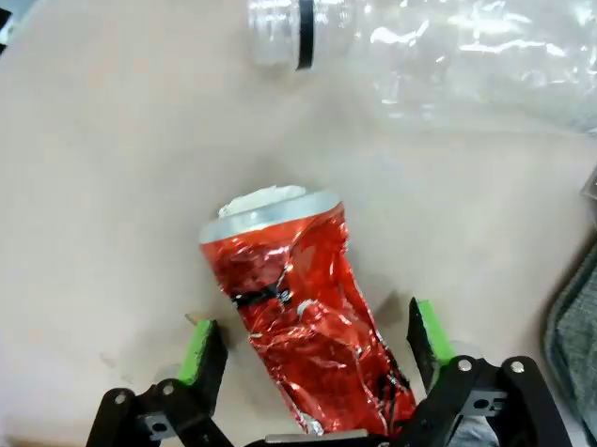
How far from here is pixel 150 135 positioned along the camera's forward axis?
0.446 feet

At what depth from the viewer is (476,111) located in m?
0.14

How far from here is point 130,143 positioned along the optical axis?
5.34 inches

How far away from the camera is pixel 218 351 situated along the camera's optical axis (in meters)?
0.13

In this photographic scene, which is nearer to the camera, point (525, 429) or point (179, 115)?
point (525, 429)

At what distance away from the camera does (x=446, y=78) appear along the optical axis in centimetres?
14.0

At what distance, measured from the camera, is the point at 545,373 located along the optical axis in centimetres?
17.1

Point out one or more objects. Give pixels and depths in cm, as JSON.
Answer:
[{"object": "crushed red can", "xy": [281, 281], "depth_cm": 10.6}]

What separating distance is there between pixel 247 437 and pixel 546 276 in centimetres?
19.2

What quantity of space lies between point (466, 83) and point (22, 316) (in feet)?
0.88

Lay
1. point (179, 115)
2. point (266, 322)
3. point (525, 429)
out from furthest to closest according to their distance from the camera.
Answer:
point (179, 115)
point (266, 322)
point (525, 429)

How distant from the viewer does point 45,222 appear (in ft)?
0.45

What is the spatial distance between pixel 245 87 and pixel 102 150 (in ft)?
0.23

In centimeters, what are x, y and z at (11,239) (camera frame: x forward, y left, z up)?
(13.7, 15.5, -0.8)

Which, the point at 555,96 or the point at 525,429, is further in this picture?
the point at 555,96

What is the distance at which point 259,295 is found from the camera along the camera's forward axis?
108mm

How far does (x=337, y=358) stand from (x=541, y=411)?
0.07 m

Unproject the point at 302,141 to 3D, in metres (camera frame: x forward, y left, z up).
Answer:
(0.140, -0.002, 0.035)
